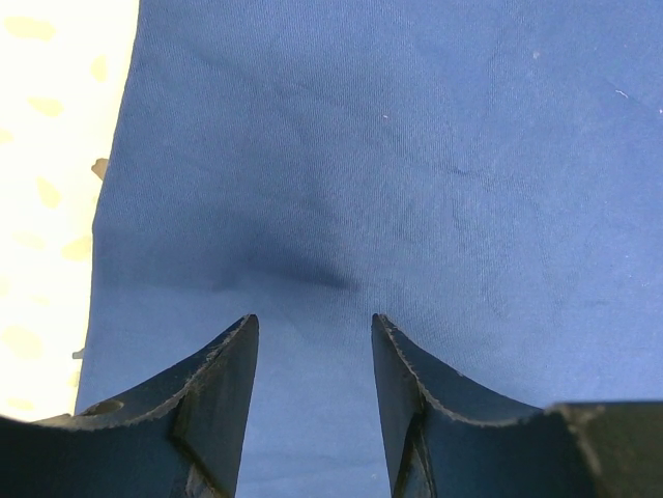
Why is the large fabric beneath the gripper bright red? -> The large fabric is not red; it is blue.
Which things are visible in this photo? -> The photo shows a large piece of fabric, two dark gripper fingers, and a pale surface with yellowish spots along the left side.
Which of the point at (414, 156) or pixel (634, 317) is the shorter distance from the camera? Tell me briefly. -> The point at (414, 156) is the nearer one.
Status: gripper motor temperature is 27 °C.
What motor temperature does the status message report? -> 27 °C
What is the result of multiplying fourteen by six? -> Eighty-four
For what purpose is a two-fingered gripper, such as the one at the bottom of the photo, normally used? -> It is normally used for grasping and holding objects.
